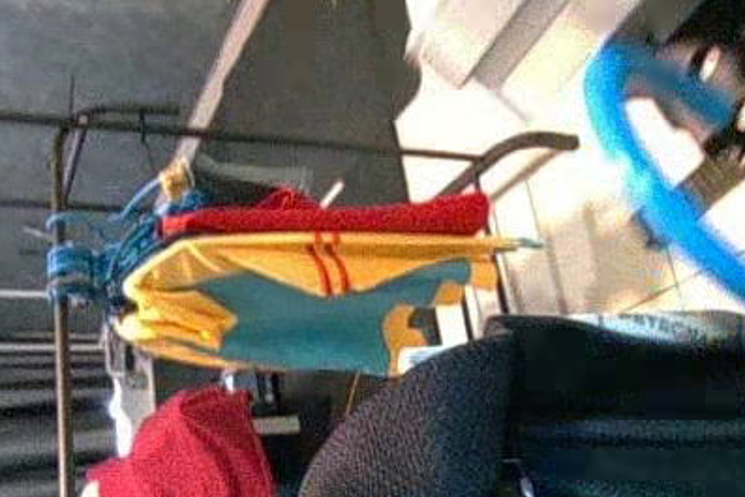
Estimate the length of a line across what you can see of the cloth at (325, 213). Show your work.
Real span ~ 39.5 cm
Endpoints: (186, 215), (486, 211)
Span in the image = sqrt((486 - 186)**2 + (215 - 211)**2) = 300 px
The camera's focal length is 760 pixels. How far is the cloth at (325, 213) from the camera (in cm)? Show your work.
Distance = focal length * real span / span in the image = 760 * 39.5 / 300 = 100.1 cm
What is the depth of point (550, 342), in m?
0.11
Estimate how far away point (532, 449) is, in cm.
10.3
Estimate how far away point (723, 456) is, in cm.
11.1
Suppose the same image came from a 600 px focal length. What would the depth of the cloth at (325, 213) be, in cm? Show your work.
Distance = focal length * real span / span in the image = 600 * 39.5 / 300 = 79.0 cm
